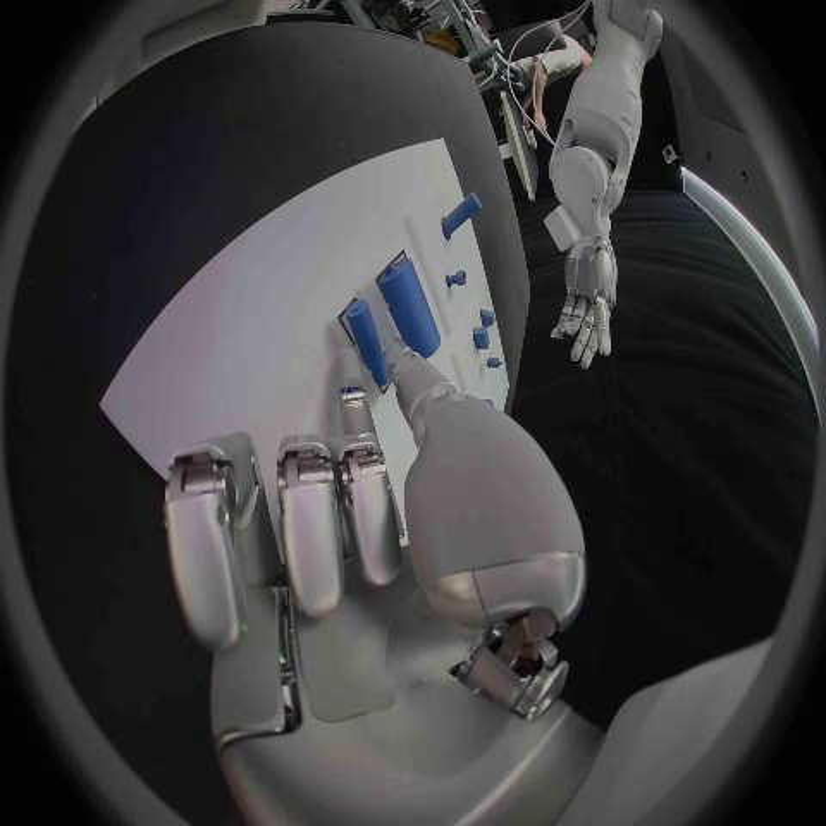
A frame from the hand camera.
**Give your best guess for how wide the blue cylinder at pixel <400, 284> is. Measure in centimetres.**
2.7

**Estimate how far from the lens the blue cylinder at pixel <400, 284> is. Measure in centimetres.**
14.6

